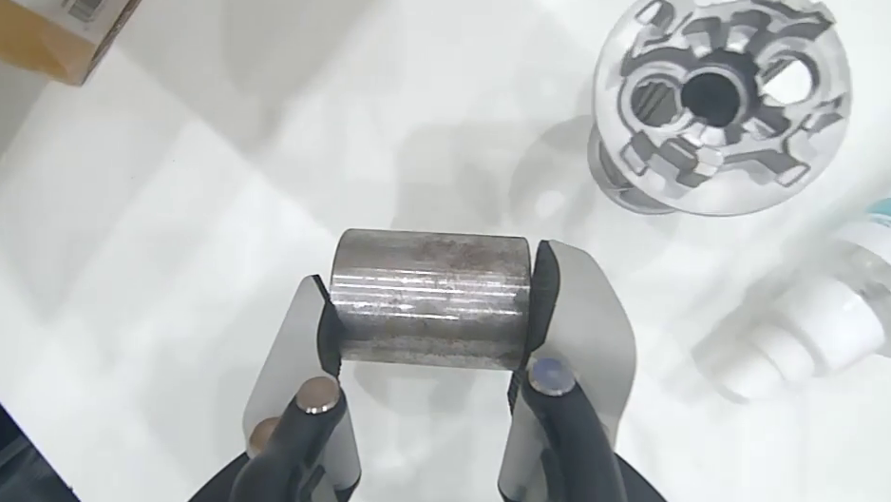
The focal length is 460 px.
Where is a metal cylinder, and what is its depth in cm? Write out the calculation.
Position in the image: (412, 299)
Endpoints: (330, 294), (528, 304)
Size in pixels = √((528 − 330)² + (304 − 294)²) = 198 px
Actual size ≈ 4.8 cm
Distance = focal length × actual size / size in pixels = 460 × 4.8 / 198 = 11.2 cm
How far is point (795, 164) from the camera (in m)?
0.101
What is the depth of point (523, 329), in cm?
11.1
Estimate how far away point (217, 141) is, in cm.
18.9
